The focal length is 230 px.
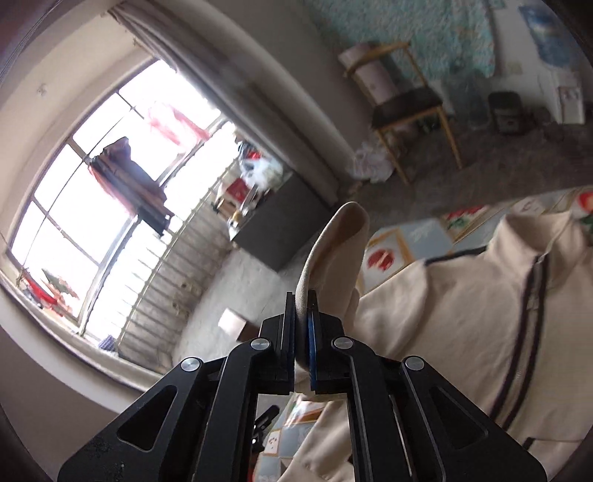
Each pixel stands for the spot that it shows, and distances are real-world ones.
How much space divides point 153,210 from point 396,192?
1783 millimetres

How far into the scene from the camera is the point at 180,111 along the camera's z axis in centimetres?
156.4

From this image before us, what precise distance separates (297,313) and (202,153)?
2.50 m

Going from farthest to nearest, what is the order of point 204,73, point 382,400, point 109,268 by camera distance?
point 109,268
point 204,73
point 382,400

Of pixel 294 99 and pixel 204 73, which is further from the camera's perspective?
pixel 294 99

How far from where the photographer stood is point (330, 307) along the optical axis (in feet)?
0.50

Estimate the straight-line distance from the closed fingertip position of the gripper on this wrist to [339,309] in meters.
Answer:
0.04

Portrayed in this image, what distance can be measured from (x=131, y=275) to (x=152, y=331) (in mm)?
712

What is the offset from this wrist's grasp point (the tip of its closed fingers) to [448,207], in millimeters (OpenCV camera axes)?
(726, -214, 828)

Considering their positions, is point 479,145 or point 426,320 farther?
point 479,145

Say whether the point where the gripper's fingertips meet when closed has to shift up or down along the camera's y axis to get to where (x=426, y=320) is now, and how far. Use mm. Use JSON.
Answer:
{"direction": "down", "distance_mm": 87}

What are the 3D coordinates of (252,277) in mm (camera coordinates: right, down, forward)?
(-395, 274, 1780)

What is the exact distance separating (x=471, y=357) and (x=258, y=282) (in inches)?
61.76

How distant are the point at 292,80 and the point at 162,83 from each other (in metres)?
1.59

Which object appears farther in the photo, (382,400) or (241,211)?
(241,211)

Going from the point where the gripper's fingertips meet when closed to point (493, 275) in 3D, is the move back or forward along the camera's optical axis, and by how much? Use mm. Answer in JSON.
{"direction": "forward", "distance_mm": 138}

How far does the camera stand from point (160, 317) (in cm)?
217.7

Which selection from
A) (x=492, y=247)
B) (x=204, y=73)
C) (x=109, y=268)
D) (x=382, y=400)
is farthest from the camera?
(x=109, y=268)

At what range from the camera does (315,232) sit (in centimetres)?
146.4

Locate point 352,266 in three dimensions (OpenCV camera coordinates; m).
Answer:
(0.035, 0.016, 0.157)

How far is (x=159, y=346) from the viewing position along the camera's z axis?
216.0 cm

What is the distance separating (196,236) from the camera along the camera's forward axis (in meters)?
2.28

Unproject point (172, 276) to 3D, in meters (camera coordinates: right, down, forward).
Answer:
(-1.431, 0.371, 2.214)

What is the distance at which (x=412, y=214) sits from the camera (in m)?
1.10

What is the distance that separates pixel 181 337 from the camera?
6.851 feet

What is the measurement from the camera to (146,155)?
6.068 ft

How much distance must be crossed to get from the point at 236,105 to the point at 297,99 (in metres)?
0.38
